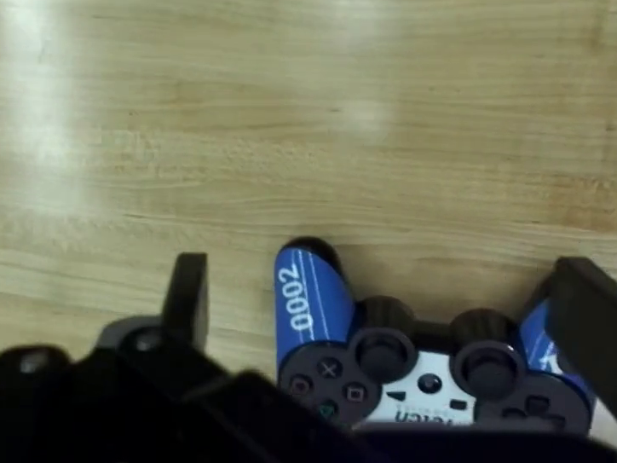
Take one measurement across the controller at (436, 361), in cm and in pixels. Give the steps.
Real size ≈ 14.1 cm
Edge pixels: (275, 317), (592, 404)
Size in the image = sqrt((592 - 275)^2 + (404 - 317)^2) = 329 px
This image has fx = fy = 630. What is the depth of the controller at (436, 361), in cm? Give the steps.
Distance from the camera = focal length * real size / size in the image = 630 * 14.1 / 329 = 27.0 cm
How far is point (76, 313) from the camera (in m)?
0.361
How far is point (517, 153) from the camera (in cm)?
29.4
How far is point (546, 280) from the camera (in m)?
0.290
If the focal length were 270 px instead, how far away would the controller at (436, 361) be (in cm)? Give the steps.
Distance from the camera = focal length * real size / size in the image = 270 * 14.1 / 329 = 11.6 cm
